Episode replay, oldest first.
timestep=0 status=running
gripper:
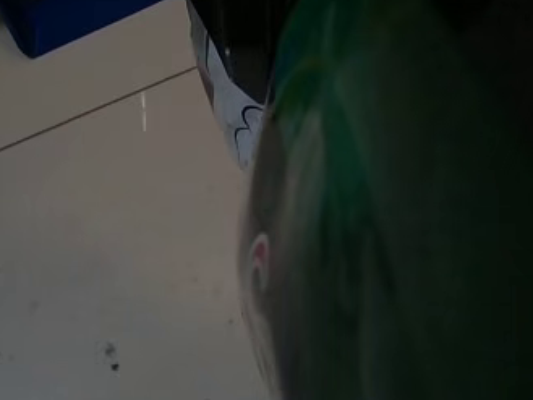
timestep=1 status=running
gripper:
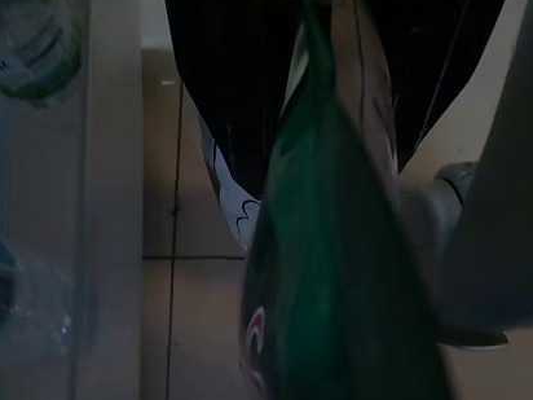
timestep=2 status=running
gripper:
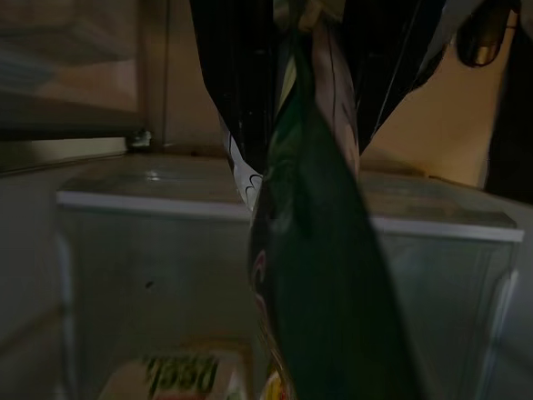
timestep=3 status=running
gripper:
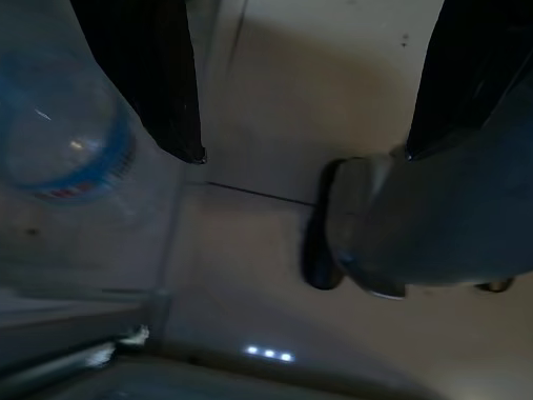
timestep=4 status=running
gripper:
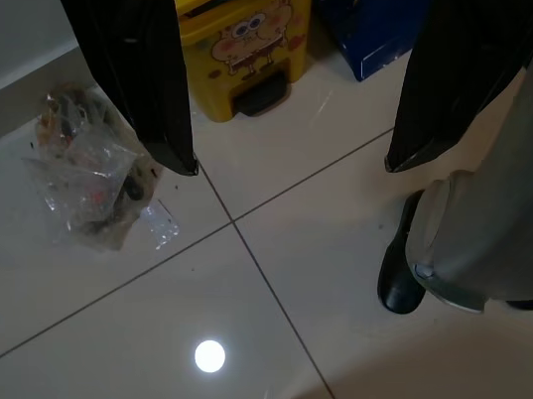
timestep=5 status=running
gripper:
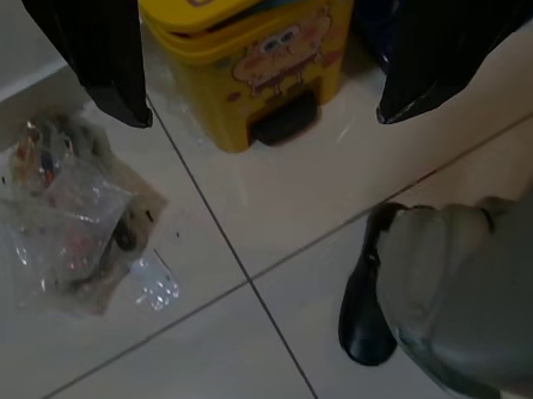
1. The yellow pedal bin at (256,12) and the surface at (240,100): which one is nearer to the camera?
The yellow pedal bin at (256,12).
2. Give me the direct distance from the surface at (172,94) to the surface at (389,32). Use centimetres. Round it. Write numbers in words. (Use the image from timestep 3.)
Sixty-five centimetres.
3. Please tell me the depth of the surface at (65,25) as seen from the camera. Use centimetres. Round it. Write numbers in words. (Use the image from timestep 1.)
Twenty-four centimetres.
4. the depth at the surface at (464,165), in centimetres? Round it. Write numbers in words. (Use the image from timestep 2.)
Sixty-seven centimetres.
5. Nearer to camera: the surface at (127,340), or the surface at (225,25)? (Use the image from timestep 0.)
The surface at (225,25).
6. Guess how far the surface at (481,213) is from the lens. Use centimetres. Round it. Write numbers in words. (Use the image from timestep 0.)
Six centimetres.
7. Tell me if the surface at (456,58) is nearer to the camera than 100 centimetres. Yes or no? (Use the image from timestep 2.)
Yes.
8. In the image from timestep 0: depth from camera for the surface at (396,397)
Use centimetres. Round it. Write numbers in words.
Six centimetres.
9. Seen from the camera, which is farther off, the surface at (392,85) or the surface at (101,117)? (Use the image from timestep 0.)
The surface at (101,117).
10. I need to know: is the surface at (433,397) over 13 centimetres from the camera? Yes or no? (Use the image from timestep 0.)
No.
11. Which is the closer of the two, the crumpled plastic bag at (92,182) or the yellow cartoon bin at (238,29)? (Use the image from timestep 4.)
The yellow cartoon bin.
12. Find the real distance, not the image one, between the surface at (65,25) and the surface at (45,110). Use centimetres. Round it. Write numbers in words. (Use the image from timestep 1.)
Five centimetres.
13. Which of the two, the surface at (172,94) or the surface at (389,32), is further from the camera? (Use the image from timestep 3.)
The surface at (389,32).
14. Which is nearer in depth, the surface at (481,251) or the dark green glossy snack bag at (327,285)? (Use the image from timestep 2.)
The dark green glossy snack bag at (327,285).
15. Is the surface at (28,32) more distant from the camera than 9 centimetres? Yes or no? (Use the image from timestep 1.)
Yes.
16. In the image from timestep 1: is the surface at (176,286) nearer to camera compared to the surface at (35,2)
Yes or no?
No.
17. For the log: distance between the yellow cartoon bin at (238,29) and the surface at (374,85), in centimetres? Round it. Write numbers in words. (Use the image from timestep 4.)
Thirty-one centimetres.
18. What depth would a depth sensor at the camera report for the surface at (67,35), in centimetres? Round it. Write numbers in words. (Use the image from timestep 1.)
Twenty-five centimetres.
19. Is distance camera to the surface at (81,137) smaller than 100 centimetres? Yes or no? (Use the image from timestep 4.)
Yes.
